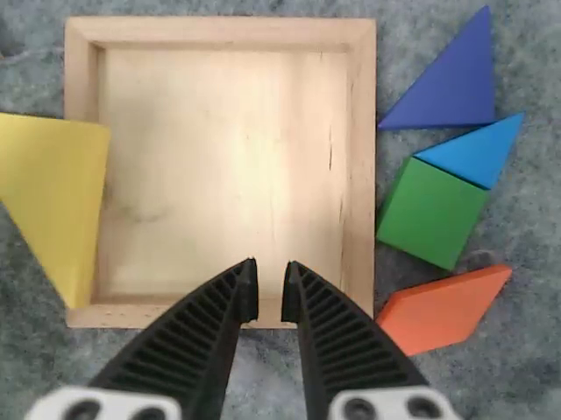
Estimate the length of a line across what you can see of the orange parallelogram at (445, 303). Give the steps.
Actual size: about 2.6 cm
Edge pixels: (439, 280), (457, 342)
Apparent size = sqrt((457 - 439)^2 + (342 - 280)^2) = 65 px
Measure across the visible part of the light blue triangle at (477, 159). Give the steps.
Actual size: about 2.4 cm
Edge pixels: (467, 133), (489, 189)
Apparent size = sqrt((489 - 467)^2 + (189 - 133)^2) = 60 px
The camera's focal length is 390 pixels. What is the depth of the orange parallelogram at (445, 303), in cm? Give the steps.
Depth = focal length * actual size / apparent size = 390 * 2.6 / 65 = 15.6 cm
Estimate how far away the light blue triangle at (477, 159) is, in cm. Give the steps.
Depth = focal length * actual size / apparent size = 390 * 2.4 / 60 = 15.6 cm
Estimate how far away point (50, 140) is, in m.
0.144
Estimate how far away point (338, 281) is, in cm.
16.7
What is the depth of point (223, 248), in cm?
16.4
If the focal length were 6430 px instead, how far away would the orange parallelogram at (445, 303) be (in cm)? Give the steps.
Depth = focal length * actual size / apparent size = 6430 * 2.6 / 65 = 257.2 cm
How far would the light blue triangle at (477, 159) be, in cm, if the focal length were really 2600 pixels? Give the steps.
Depth = focal length * actual size / apparent size = 2600 * 2.4 / 60 = 104.0 cm
